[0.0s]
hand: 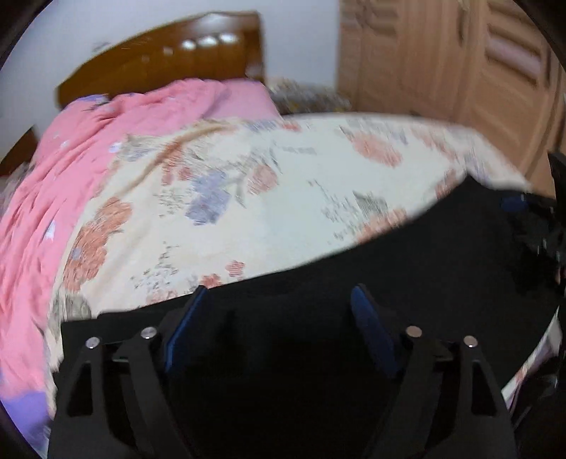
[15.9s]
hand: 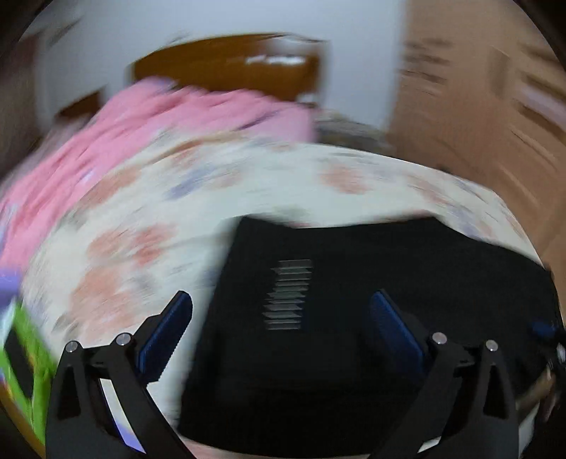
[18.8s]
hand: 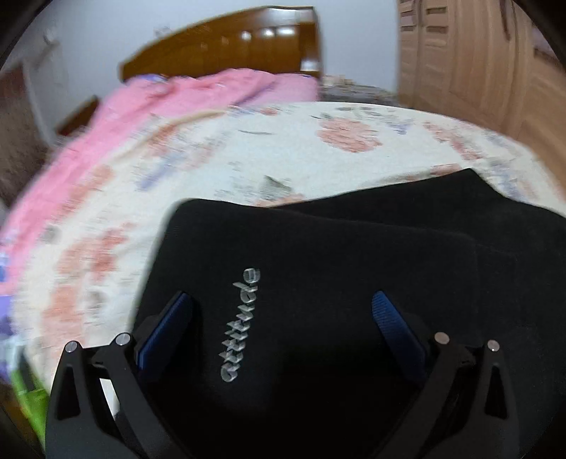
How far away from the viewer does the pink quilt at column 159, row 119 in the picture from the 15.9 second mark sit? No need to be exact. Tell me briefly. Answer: 79 cm from the camera.
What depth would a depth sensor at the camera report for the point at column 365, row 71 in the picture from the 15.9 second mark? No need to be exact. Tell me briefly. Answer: 130 cm or so.
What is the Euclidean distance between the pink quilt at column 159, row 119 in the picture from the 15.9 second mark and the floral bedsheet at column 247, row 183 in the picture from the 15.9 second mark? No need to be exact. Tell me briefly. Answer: Close to 80 cm.
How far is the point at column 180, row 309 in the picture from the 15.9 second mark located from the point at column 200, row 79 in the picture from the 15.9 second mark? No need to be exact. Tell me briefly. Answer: About 188 cm.
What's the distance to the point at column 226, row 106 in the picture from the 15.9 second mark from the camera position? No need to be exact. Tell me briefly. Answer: About 101 cm from the camera.
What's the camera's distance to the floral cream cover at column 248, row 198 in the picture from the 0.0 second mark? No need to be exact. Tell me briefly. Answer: That's 27 cm.
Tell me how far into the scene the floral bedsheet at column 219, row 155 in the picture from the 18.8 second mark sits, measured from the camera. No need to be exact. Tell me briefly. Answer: 28 cm.
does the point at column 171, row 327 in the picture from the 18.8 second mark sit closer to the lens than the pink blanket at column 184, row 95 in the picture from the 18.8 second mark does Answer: Yes
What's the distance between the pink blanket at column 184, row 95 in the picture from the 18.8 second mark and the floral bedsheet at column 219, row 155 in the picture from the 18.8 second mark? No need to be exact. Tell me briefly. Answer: My estimate is 90 cm.
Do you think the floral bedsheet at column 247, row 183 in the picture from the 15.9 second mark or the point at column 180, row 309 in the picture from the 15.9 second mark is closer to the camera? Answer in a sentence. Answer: It looks like the point at column 180, row 309 in the picture from the 15.9 second mark is nearer.
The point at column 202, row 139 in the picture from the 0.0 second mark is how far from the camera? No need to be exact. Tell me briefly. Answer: Approximately 38 cm.
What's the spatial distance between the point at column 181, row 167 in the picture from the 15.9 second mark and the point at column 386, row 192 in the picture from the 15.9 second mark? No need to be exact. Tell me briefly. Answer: Approximately 41 cm.
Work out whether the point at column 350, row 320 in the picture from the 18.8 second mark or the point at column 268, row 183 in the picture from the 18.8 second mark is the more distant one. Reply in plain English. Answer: The point at column 268, row 183 in the picture from the 18.8 second mark, by depth.
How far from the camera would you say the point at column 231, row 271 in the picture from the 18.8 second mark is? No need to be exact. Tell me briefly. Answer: 14 cm from the camera.
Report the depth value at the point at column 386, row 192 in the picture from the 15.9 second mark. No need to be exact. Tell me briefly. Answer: 37 cm.
